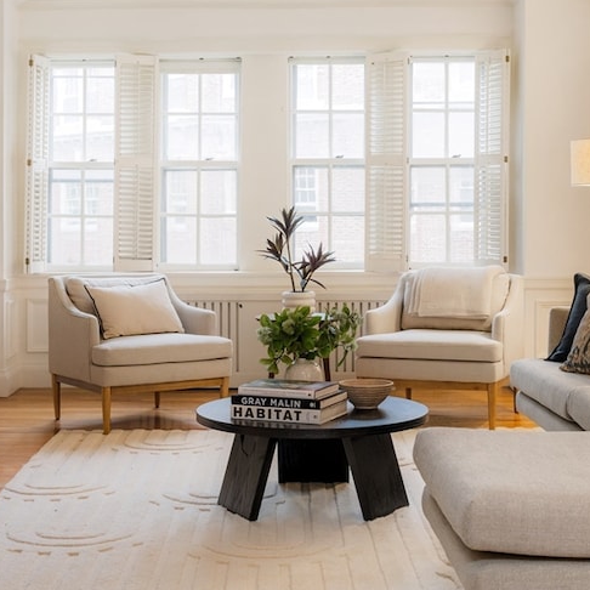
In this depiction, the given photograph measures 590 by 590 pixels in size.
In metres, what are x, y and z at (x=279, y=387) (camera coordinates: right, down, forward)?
(-0.06, 0.35, 3.41)

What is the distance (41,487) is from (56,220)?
287cm

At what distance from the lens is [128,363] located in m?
4.77

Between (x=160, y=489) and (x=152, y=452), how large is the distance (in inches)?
25.6

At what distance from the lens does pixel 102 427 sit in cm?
496

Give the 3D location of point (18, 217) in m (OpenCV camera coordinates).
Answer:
(-1.85, -0.52, 6.05)

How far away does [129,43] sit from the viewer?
6.08 m

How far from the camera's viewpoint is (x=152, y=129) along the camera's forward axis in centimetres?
606

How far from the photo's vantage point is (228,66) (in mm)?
6146

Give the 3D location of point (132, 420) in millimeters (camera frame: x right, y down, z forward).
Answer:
(-920, 712, 5145)

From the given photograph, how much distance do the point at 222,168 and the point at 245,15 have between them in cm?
104

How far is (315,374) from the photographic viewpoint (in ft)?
12.2

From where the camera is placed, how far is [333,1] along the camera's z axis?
6.02m

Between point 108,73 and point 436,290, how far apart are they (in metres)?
2.70

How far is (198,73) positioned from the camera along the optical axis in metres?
6.17

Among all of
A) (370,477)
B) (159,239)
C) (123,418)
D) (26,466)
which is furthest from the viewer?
(159,239)

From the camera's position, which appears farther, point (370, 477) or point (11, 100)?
point (11, 100)

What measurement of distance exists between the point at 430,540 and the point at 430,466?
64 centimetres

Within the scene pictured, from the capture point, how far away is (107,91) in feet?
20.3

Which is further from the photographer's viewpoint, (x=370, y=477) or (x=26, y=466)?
(x=26, y=466)

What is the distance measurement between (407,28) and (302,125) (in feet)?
3.13

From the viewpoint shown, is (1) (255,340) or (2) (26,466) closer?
(2) (26,466)

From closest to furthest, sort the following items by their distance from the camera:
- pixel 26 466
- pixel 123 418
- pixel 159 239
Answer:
1. pixel 26 466
2. pixel 123 418
3. pixel 159 239
